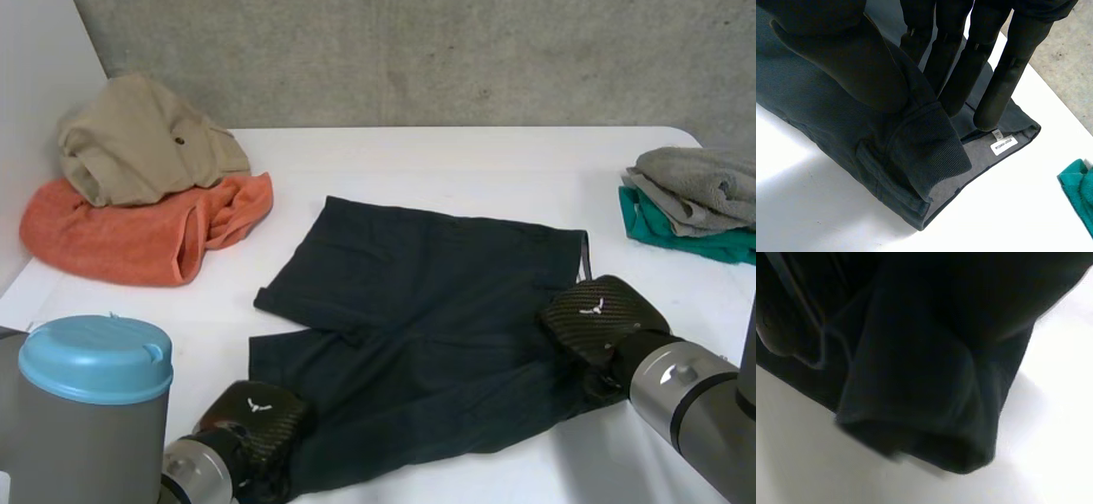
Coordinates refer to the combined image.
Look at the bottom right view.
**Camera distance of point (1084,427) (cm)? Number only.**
30.4

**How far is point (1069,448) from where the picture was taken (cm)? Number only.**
29.4

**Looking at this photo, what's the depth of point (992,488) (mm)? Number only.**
273

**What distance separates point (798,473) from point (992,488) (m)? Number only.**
0.134

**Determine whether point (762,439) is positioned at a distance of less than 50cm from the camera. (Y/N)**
Y

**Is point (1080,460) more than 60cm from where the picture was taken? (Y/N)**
N

